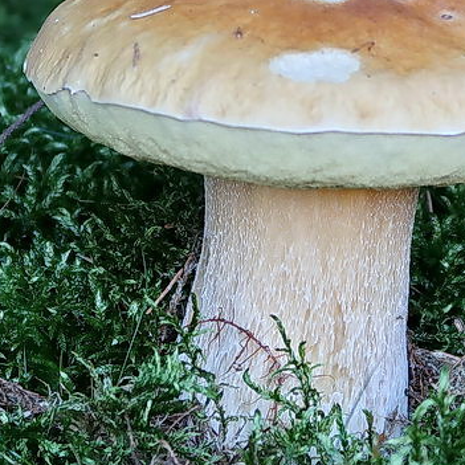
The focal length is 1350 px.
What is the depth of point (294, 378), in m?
0.380
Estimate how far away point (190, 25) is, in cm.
33.4
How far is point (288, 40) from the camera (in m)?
0.327
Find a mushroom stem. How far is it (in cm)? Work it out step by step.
Pixel: (309, 294)
Edge pixels: (240, 183), (386, 429)
Apparent size = √((386 - 240)² + (429 - 183)²) = 286 px
True size ≈ 8.1 cm
Distance = focal length × true size / apparent size = 1350 × 8.1 / 286 = 38.2 cm
